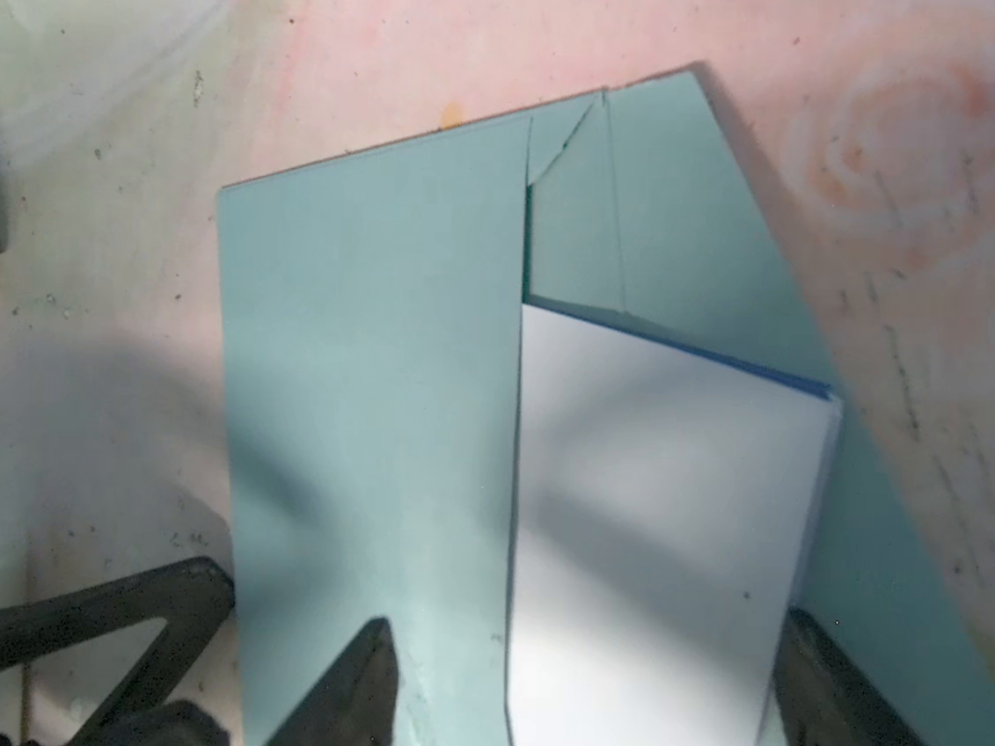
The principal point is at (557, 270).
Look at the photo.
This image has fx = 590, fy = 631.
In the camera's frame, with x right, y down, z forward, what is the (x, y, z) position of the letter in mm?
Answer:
15, 38, 108
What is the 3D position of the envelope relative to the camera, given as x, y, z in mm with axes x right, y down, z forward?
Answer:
-46, 19, 137
